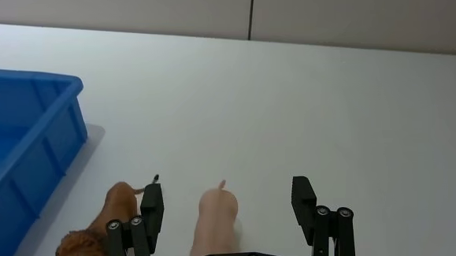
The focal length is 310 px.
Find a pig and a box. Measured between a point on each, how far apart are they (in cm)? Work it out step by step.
Pig: pixel (213, 223), depth ~ 22.3 cm
Box: pixel (15, 149), depth ~ 23.5 cm
Gap in the image plane ~ 16.1 cm
Depth gap = 23.5 - 22.3 = 1.2 cm
Straight-line distance = sqrt(gap in the image plane**2 + depth gap**2) = sqrt(16.1**2 + 1.2**2) = 16.1 cm
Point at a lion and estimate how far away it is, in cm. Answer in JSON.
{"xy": [98, 239], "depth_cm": 18.3}
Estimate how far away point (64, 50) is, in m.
0.493
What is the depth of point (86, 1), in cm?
53.3
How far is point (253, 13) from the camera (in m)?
0.522
